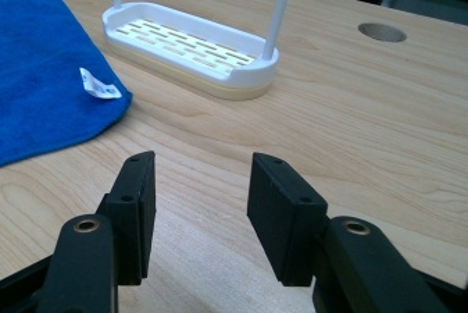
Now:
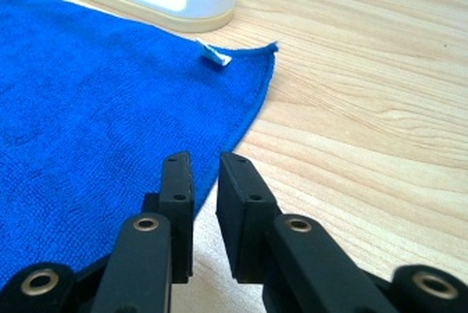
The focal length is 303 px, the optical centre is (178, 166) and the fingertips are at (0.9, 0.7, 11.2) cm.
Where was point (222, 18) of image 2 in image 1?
[263, 88]
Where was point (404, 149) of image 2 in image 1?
[458, 235]
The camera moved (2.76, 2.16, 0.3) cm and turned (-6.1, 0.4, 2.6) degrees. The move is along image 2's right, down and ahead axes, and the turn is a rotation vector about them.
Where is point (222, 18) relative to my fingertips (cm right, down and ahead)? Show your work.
In image 1: (263, 88)
Lens distortion: small
Corrected for the turn = (263, 88) rotated by (6.1, -0.4, -2.6) degrees = (259, 49)
Disparity in x = 259 − 222 = 37 px
Pixels from centre = 259 − 178 = 81 px
Depth = (focal length × move right − pixels from centre × move ahead) / disparity = (303 × 2.76 − 81 × 0.3) / 37 = (836.28 − 24.3) / 37 = 811.98 / 37 = 21.9 cm
Right of the camera = (x − centre x) × depth / focal length = (222 − 178) × 21.9 / 303 = 3.2 cm
Down from the camera = (y − centre y) × depth / focal length = (18 − 166) × 21.9 / 303 = -10.7 cm
From the fingertips = (right, down, depth) − fingertips = (3.2, -10.7, 21.9) − (0.9, 0.7, 11.2) = (2.3, -11.4, 10.7) cm
Between the fingers? no
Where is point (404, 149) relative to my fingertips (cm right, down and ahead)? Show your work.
In image 1: (458, 235)
Lens distortion: small
Corrected for the turn = (458, 235) rotated by (6.1, -0.4, -2.6) degrees = (452, 189)
Disparity in x = 452 − 404 = 48 px
Pixels from centre = 452 − 178 = 274 px
Depth = (focal length × move right − pixels from centre × move ahead) / disparity = (303 × 2.76 − 274 × 0.3) / 48 = (836.28 − 82.2) / 48 = 754.08 / 48 = 15.7 cm
Right of the camera ≈ 11.9 cm
Down from the camera ≈ -0.9 cm
From the fingertips = (right, down, depth) − fingertips = (11.9, -0.9, 15.7) − (0.9, 0.7, 11.2) = (11.0, -1.6, 4.5) cm
Between the fingers? no
